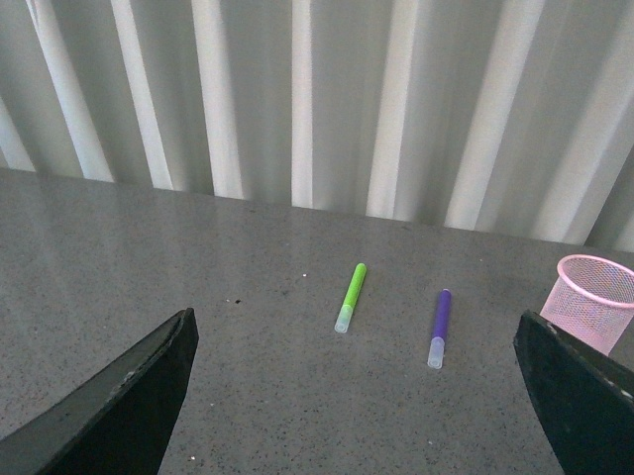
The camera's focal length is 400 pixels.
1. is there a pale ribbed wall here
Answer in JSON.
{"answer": true}
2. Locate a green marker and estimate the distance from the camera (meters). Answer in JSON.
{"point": [350, 297], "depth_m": 0.517}
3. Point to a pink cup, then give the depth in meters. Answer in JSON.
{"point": [594, 302], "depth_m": 0.402}
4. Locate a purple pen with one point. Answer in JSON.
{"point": [438, 328]}
